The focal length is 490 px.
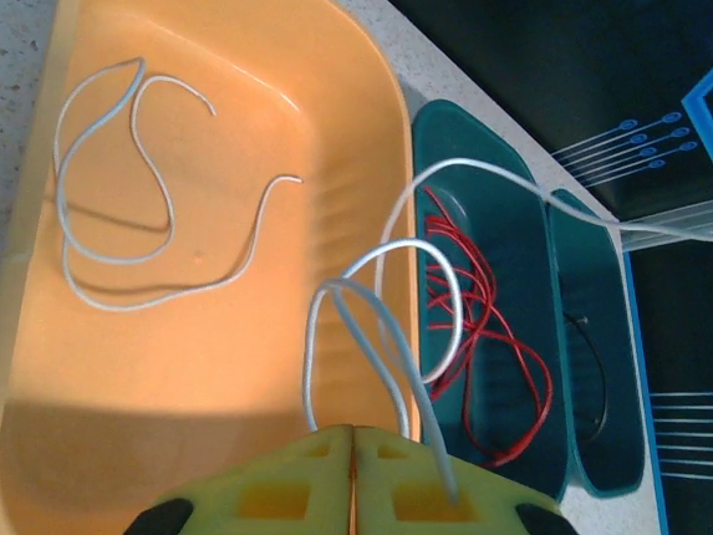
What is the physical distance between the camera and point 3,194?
174 mm

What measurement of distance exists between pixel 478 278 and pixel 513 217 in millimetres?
65

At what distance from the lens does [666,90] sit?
502mm

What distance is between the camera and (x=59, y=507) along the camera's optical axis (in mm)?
162

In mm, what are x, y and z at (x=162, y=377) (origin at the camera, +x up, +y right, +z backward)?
(-46, -81, -199)

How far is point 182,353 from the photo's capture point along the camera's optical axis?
8.19 inches

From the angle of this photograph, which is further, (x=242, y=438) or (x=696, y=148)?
(x=696, y=148)

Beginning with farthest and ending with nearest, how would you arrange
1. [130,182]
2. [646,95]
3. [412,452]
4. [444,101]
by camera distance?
[646,95]
[444,101]
[130,182]
[412,452]

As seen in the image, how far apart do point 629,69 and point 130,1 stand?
45.8 cm

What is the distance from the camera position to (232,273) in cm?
23.5

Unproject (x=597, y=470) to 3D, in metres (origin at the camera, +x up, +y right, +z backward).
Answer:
(-0.170, 0.201, -0.402)

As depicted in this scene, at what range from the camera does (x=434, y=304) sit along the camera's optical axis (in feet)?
1.062

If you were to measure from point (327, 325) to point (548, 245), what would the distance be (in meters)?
0.196

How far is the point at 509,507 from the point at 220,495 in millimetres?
38

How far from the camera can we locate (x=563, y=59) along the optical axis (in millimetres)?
464

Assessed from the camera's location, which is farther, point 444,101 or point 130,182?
point 444,101

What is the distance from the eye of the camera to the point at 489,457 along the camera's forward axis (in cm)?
32.8

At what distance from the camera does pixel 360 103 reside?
0.268 metres

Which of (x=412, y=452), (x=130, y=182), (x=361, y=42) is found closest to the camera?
(x=412, y=452)

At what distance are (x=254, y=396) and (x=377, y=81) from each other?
173mm

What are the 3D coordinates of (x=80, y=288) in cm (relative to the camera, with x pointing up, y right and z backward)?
(-0.8, -10.6, -18.3)

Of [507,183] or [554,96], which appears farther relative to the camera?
[554,96]

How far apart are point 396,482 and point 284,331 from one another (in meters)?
0.186
